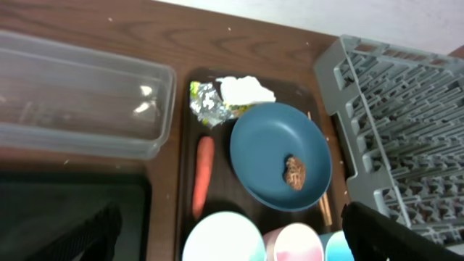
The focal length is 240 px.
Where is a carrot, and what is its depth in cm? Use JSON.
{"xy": [205, 149], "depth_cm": 40.0}
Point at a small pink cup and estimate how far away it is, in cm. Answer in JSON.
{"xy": [292, 242], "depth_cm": 35.4}
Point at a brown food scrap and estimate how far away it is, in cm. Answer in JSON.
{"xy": [295, 174], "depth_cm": 43.7}
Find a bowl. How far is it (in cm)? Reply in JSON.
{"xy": [276, 134], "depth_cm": 48.6}
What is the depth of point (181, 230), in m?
0.363
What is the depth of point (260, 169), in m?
0.446
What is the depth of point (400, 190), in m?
0.529
